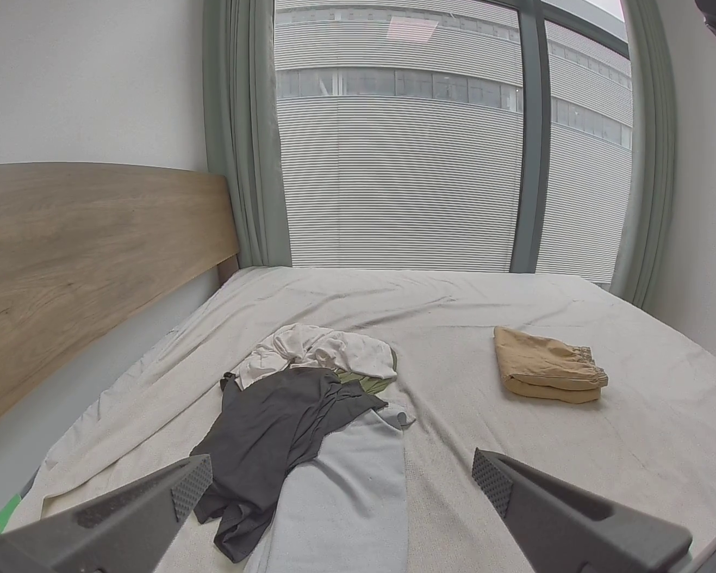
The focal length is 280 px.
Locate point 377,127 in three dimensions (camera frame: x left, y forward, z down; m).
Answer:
(-0.109, 1.368, -0.822)

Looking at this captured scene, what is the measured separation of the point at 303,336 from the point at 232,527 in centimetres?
40.2

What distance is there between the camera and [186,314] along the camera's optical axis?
907 mm

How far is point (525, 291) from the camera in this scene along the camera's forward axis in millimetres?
1148

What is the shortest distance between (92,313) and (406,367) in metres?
0.70

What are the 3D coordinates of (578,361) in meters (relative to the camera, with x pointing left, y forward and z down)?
(-0.512, 0.545, 0.158)

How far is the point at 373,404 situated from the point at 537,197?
1.51 meters

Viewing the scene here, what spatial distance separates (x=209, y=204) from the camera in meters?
1.06

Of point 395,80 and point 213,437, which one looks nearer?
point 213,437

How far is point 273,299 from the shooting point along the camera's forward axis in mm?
955

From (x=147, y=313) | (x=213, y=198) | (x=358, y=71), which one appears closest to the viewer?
(x=147, y=313)

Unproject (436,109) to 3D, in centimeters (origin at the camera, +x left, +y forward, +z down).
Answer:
(-42.0, 135.4, -93.5)

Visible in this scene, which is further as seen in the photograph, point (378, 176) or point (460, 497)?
point (378, 176)

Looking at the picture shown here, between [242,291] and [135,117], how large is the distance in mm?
712

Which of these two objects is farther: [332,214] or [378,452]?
[332,214]

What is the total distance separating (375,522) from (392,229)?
4.561 feet

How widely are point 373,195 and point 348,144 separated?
292 mm

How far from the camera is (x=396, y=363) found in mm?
616

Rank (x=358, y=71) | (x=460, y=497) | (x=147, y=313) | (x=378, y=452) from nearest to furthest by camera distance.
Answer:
(x=460, y=497) → (x=378, y=452) → (x=147, y=313) → (x=358, y=71)

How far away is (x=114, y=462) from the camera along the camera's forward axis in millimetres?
282

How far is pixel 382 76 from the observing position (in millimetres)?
1289

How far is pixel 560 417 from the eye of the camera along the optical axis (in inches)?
17.35

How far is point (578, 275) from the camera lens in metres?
1.57
